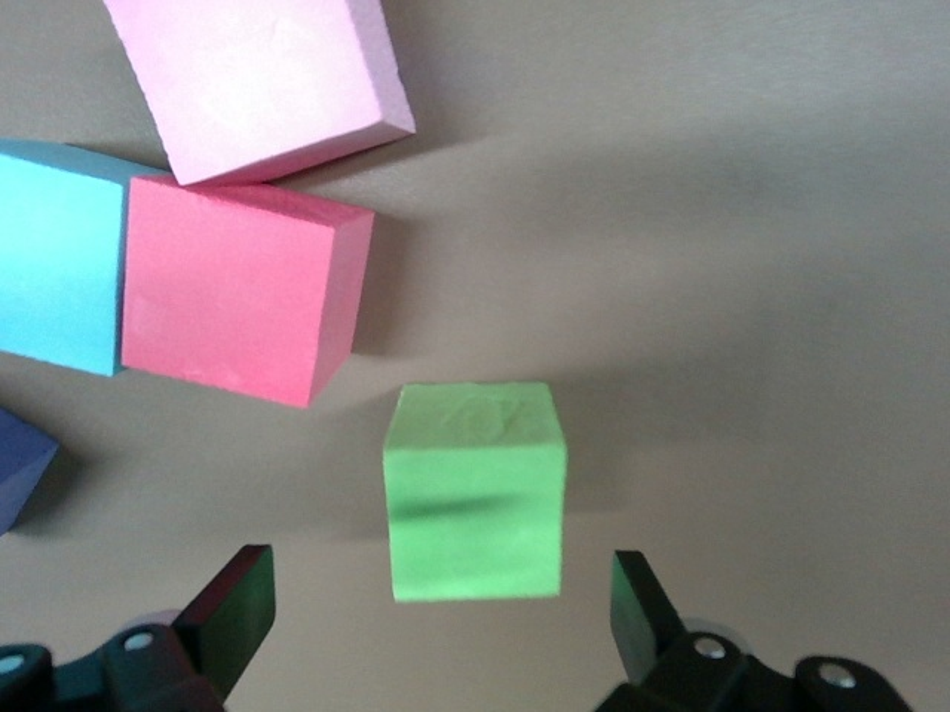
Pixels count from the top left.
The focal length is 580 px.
L/R offset to the pink block located at (245, 273) from the tips?
Roughly 0.060 metres left for the pink block located at (245, 273).
Gripper fingertips — closer to the dark purple block located at (27, 451) or the light blue block located at (64, 193)?
Looks like the light blue block.
how far do my fingers have to go to hit the green block located at (477, 451), each way
Should be 0.009 metres right, 0.031 metres up and 0.025 metres forward.
Distance from the jaw tips to the pink block located at (245, 273) along the approach axis?
The pink block located at (245, 273): 0.016 metres.
